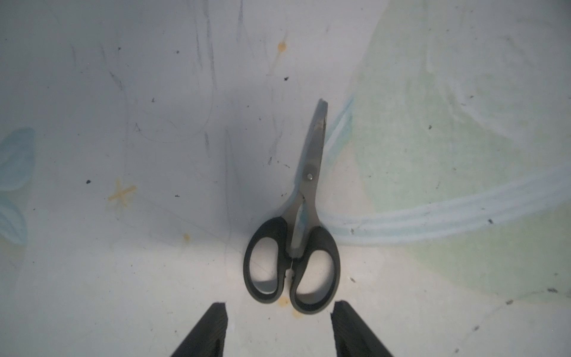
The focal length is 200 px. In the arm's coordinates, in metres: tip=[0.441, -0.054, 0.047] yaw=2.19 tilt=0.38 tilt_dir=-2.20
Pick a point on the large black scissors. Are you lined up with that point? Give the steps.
Large black scissors: pixel (294, 254)
Where the gripper would land: (285, 269)
Error right in the picture ≈ 0.005 m
Error up in the picture ≈ 0.009 m
Picture right, in the arm's axes = (cos(yaw), sin(yaw)) = (cos(2.19), sin(2.19)) = (-0.580, 0.814)
Picture up, in the arm's axes = (-sin(yaw), cos(yaw)) = (-0.814, -0.580)
Move = error right × picture right + error up × picture up = 0.005 × (-0.580, 0.814) + 0.009 × (-0.814, -0.580) = (-0.010, -0.001) m
Goal = tip + move = (0.441, -0.054) + (-0.010, -0.001) = (0.431, -0.055) m
Distance to move = √((-0.010)² + (-0.001)²) = 0.010 m
Lined up (within 0.02 m)? 0.010 < 0.02, so yes
